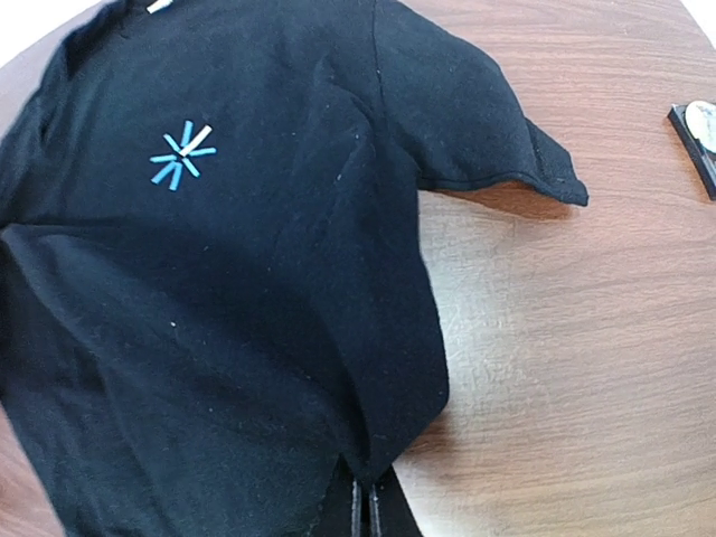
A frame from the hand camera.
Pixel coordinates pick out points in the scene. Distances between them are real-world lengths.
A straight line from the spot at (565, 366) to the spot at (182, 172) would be 255 millimetres long.
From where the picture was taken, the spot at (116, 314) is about 202 millimetres away.
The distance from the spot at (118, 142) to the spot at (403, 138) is 224 millimetres.
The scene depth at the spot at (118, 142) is 249 millimetres.
